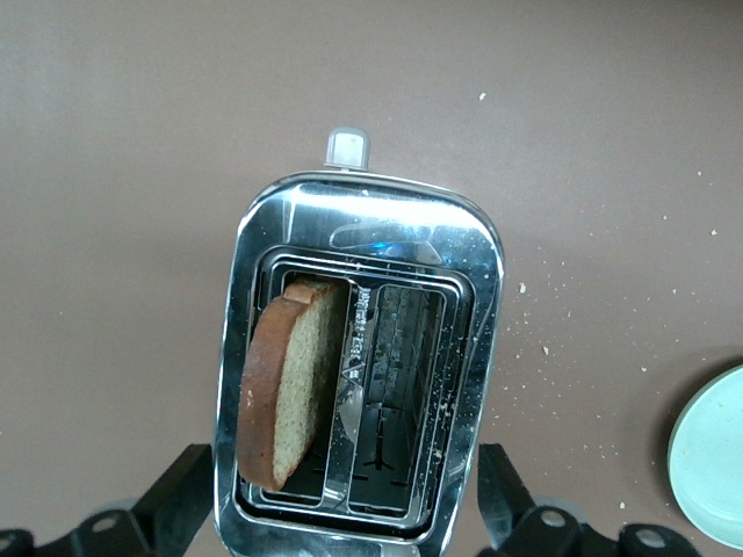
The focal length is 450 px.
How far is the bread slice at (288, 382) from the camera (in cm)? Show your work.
True size: about 10.9 cm
Edge pixels: (270, 490), (306, 278)
Size in the image = sqrt((306 - 270)^2 + (490 - 278)^2) = 215 px
Distance = focal length * true size / size in the image = 450 * 10.9 / 215 = 22.8 cm
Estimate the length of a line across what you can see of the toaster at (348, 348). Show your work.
True size: about 15.0 cm
Edge pixels: (222, 333), (491, 365)
Size in the image = sqrt((491 - 222)^2 + (365 - 333)^2) = 271 px
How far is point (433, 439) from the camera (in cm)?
25.6
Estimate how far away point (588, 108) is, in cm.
39.7
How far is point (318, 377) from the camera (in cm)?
26.7
